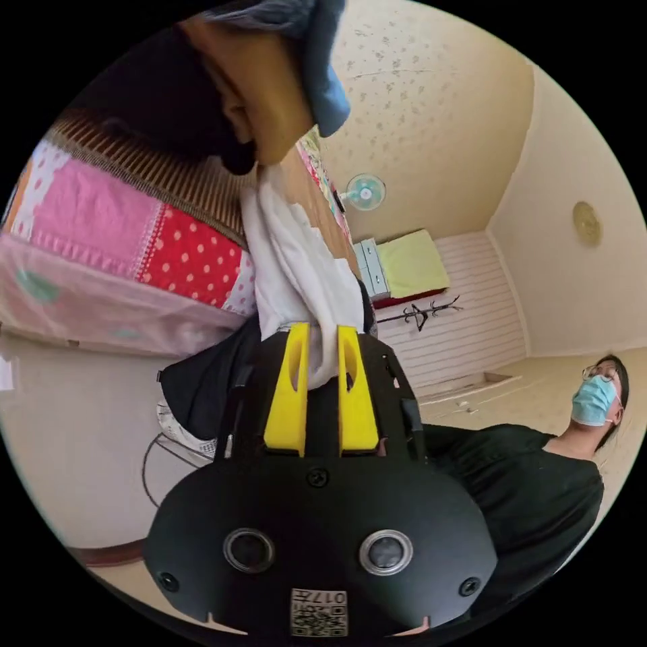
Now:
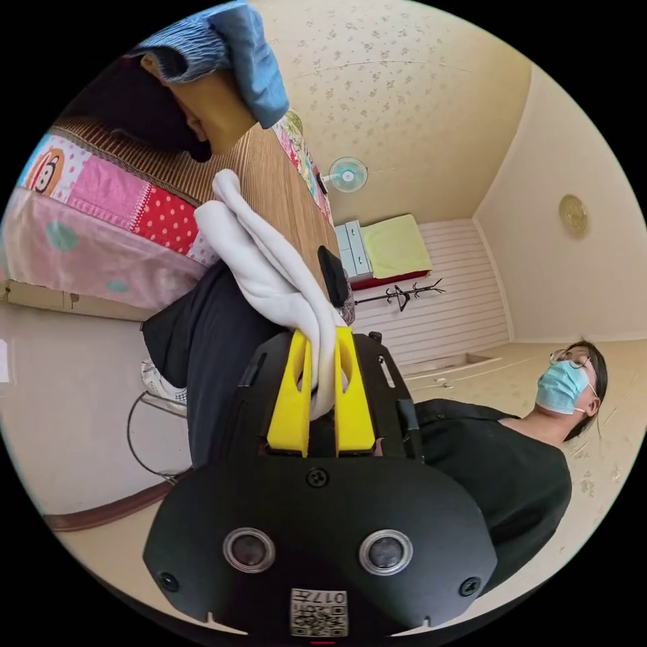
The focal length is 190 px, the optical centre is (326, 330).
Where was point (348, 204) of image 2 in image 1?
[365, 223]
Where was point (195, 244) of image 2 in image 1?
[234, 293]
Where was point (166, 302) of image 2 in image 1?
[190, 352]
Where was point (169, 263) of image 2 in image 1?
[197, 318]
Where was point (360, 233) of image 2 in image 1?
[376, 251]
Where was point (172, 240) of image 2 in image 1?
[202, 289]
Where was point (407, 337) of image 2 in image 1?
[426, 357]
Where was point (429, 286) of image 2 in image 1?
[447, 304]
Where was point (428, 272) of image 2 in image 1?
[445, 289]
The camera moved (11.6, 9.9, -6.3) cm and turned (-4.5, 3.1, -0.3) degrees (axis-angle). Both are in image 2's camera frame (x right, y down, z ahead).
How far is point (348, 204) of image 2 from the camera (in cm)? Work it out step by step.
Match in image 1: (365, 223)
Lens distortion: too large to triangulate
Depth ~ 262.1 cm
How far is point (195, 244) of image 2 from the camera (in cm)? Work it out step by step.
Match in image 1: (234, 293)
Lens distortion: too large to triangulate
Depth ~ 31.3 cm
